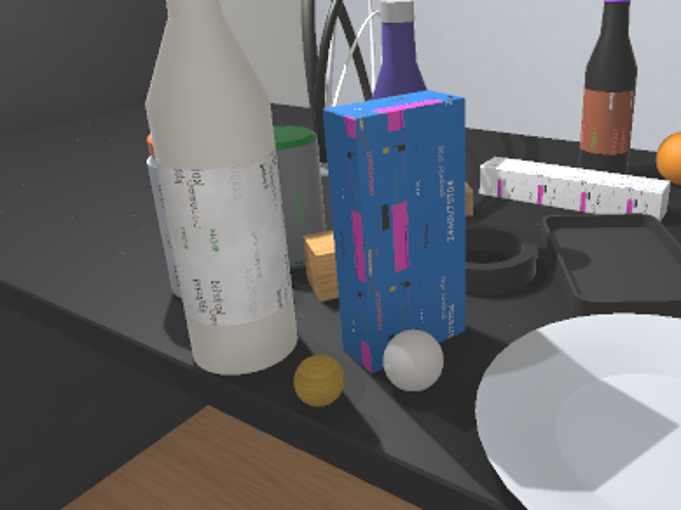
Pixel (325, 386) has a depth from the camera of 40.3 centimeters.
The vector from the ball near (318, 379) to pixel (526, 432) has a length of 12.9 centimeters.
Between pixel (451, 135) and the tray near (625, 268), the greater distance from the camera belongs to the tray near (625, 268).
Measured in 3D, the distance from the tray near (625, 268) to pixel (451, 135) is 24.4 centimeters.
Seen from the camera, of the ball near (318, 379) and pixel (627, 70) the further one is pixel (627, 70).
Taking depth into account, pixel (294, 144) and pixel (325, 386) are 23.4 centimeters apart.
